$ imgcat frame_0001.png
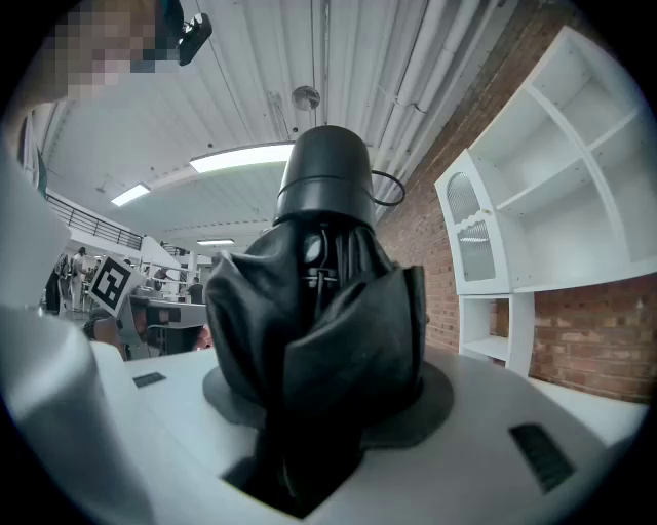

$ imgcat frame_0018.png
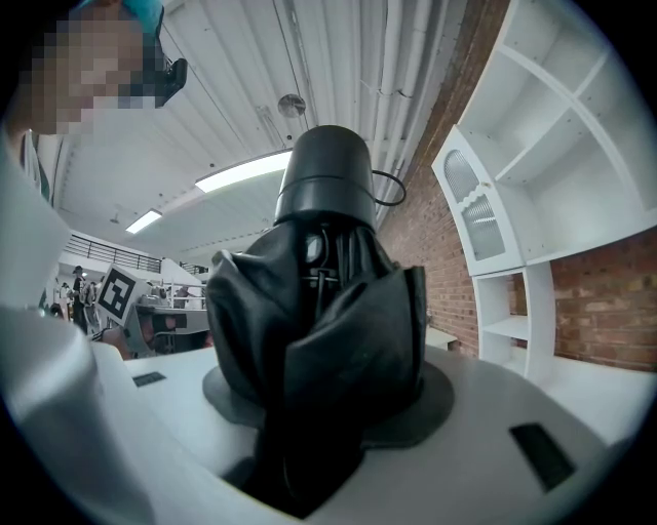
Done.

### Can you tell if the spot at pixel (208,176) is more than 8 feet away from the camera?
No

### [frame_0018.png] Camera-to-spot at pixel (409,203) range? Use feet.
Roughly 5.5 feet

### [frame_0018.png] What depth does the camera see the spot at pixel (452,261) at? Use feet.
Roughly 3.5 feet

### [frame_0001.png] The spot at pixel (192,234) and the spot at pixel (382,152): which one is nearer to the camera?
The spot at pixel (382,152)

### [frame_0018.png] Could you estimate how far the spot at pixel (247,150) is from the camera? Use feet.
Roughly 4.7 feet

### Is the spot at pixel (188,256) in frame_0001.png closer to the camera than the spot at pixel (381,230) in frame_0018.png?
No

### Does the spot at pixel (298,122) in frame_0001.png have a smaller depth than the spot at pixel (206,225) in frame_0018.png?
Yes

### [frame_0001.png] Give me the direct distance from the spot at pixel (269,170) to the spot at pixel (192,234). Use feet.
Roughly 11.4 feet

